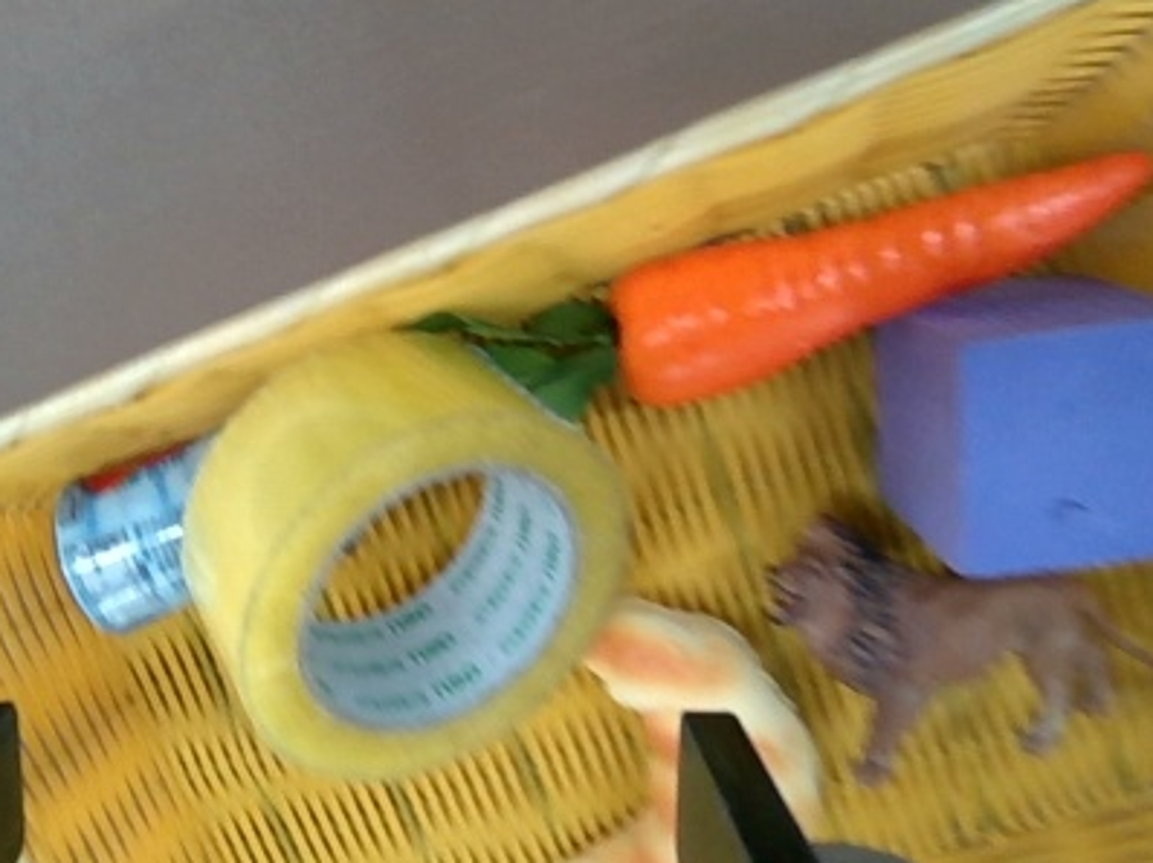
Query: A vertical line sweeps across the photo from left to right. Which does it reach last, the orange carrot or the tape?
Result: The orange carrot.
Query: Suppose an object were set at the exact midpoint of the tape and the orange carrot. Would it show up left of the tape in the image?
Result: No.
Query: Which side of the photo, top or bottom, should a crop start from so that the orange carrot disappears before the tape?
Result: Top.
